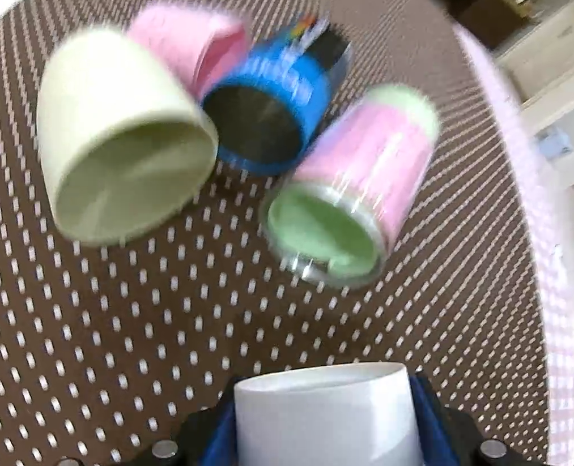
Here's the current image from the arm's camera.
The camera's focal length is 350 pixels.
Where in the image do you see a blue can, and how far from the camera (in millimetres)?
(273,107), 151 millimetres
Find the distance between pixel (30,286) and the camera. Give it in millimetres. A rough figure will do.
128 millimetres
Find the brown dotted table. Give the pixel, then the depth in millimetres.
(41,339), 121 millimetres
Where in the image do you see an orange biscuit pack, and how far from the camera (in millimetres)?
no orange biscuit pack visible
Point to a pink cup.
(188,45)
